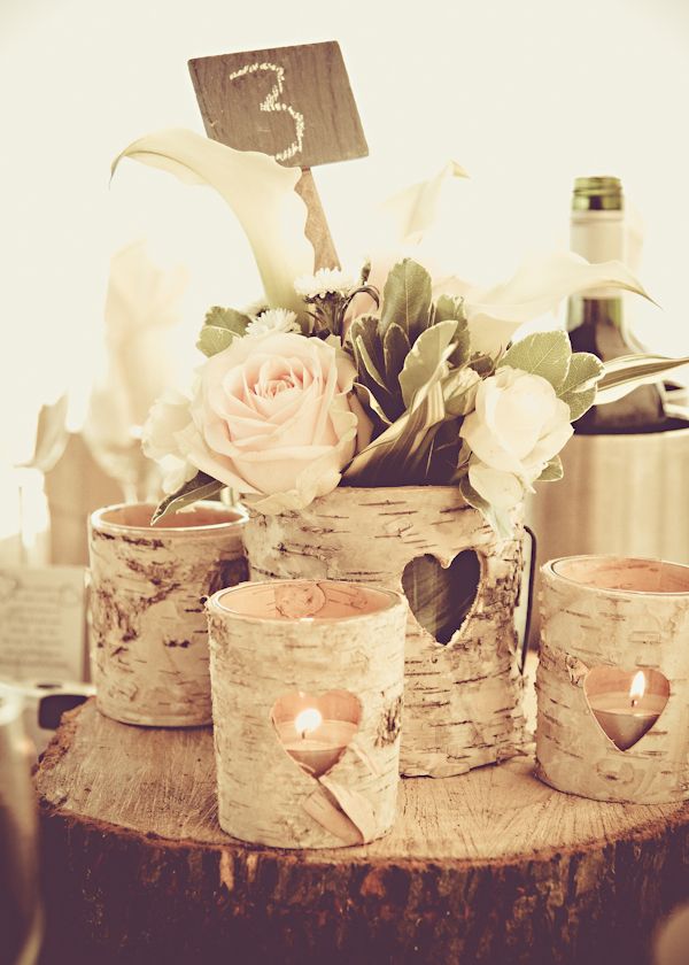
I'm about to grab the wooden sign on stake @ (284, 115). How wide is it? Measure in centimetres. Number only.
6.6

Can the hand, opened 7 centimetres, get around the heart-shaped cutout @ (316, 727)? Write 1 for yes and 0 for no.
1

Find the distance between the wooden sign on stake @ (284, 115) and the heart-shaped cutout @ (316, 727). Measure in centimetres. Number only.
30.7

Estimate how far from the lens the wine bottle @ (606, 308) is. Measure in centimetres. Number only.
100.0

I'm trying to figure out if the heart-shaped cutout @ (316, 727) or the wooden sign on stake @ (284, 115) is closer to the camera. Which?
heart-shaped cutout

